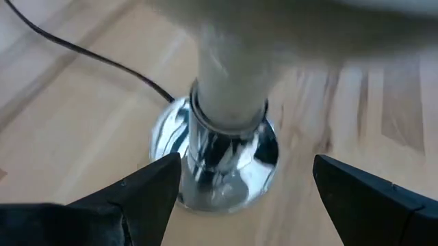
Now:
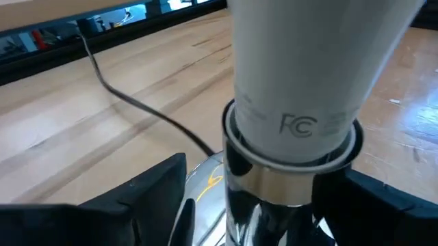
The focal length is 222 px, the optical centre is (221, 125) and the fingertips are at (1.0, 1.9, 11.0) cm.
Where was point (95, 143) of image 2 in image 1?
[27, 77]
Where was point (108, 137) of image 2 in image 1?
[37, 70]
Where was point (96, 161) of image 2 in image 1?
[34, 95]
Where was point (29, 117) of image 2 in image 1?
out of view
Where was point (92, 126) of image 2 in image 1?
[12, 60]
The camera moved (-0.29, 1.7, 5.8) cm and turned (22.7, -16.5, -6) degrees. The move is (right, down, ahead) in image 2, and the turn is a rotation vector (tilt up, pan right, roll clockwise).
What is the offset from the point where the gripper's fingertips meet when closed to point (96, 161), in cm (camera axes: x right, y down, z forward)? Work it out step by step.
In image 1: (34, 95)
Lens distortion: small
Without the rotation = (34, 95) rotated by (-22.7, 16.5, 6) degrees = (122, 169)
Disparity in x = 122 - 96 = 26 px
Pixels from centre = 122 - 221 = -99 px
Depth = (focal length * move right - pixels from centre * move ahead) / disparity = (222 * (-0.29) - (-99) * 5.8) / 26 = (-64.38 - (-574.2)) / 26 = 509.82 / 26 = 19.6 cm
Right of the camera = (x - centre x) * depth / focal length = (96 - 221) * 19.6 / 222 = -11.0 cm
Down from the camera = (y - centre y) * depth / focal length = (161 - 125) * 19.6 / 222 = 3.2 cm
From the fingertips = (right, down, depth) - fingertips = (-11.0, 3.2, 19.6) - (1.0, 1.9, 11.0) = (-12.0, 1.3, 8.6) cm
Would closing now pinch that exact spot? no
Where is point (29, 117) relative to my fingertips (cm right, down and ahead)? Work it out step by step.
In image 1: out of view, so can't triangulate
Depth ~ 23.6 cm
Right of the camera ~ -20.6 cm
Down from the camera ~ -0.8 cm
From the fingertips = (right, down, depth) - fingertips = (-20.6, -0.8, 23.6) - (1.0, 1.9, 11.0) = (-21.6, -2.7, 12.6) cm
Would closing now pinch that exact spot? no
